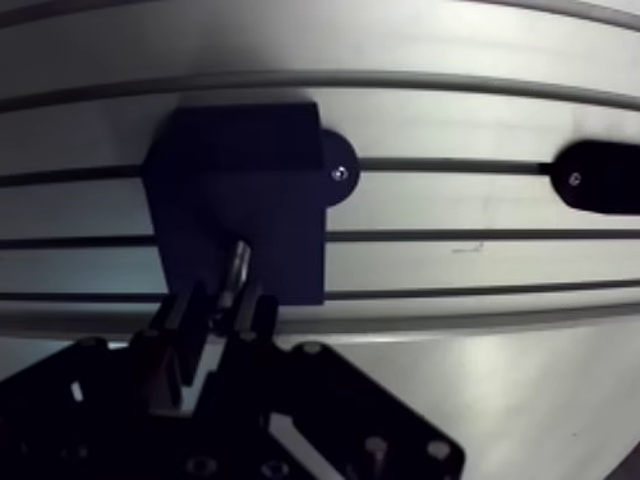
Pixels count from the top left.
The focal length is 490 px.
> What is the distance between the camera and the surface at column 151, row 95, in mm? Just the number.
235
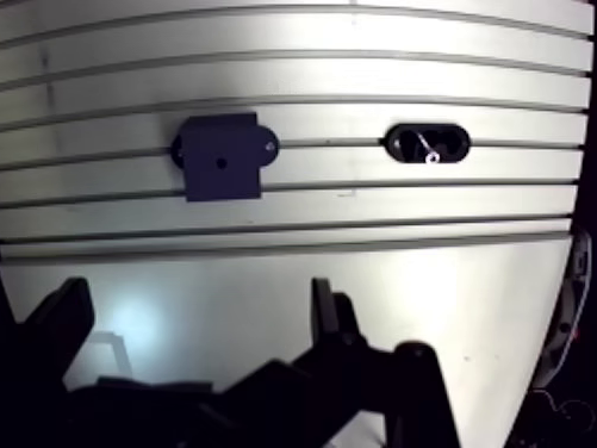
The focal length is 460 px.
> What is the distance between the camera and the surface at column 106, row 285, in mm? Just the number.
536
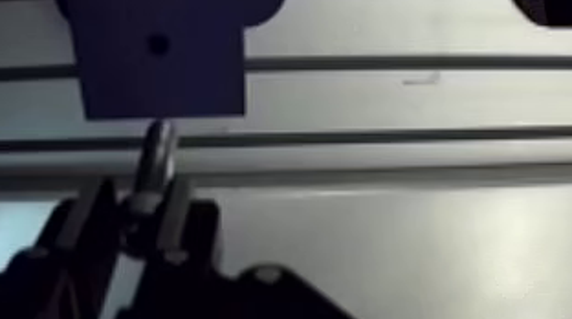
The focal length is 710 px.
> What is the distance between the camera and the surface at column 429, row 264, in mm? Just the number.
467
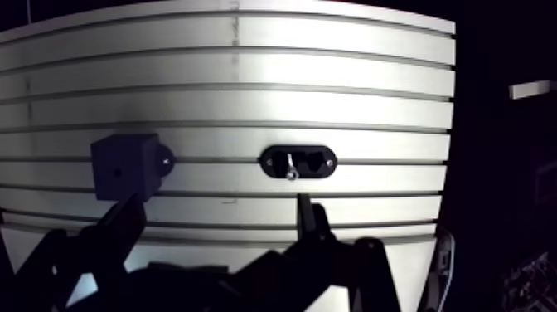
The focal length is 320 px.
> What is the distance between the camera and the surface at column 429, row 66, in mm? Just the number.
414
